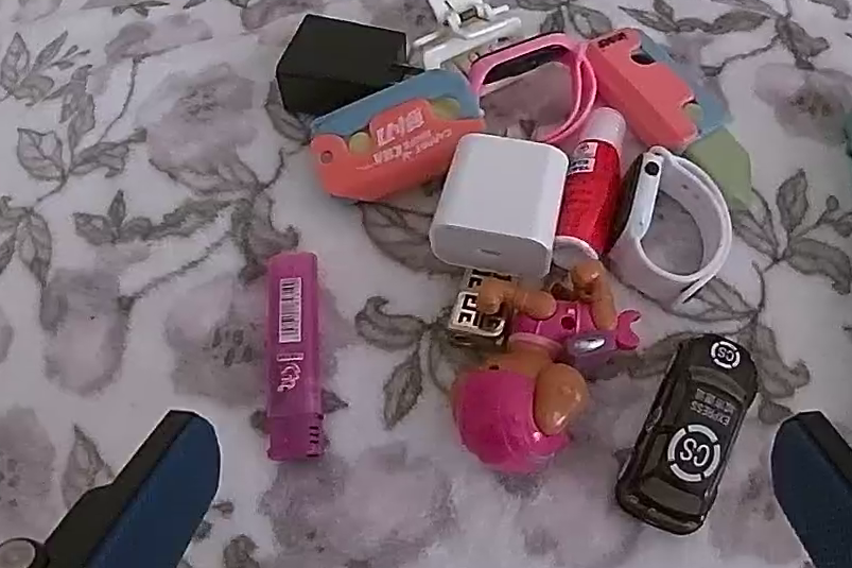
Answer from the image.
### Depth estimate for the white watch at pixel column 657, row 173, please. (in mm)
246 millimeters

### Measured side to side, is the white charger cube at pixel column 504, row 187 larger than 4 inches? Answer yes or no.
no

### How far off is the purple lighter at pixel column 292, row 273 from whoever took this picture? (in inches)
9.6 inches

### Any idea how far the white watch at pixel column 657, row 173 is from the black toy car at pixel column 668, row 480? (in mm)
116 millimeters

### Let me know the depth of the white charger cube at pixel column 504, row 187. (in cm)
22.7 centimeters

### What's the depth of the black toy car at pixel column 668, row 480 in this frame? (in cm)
18.9 centimeters

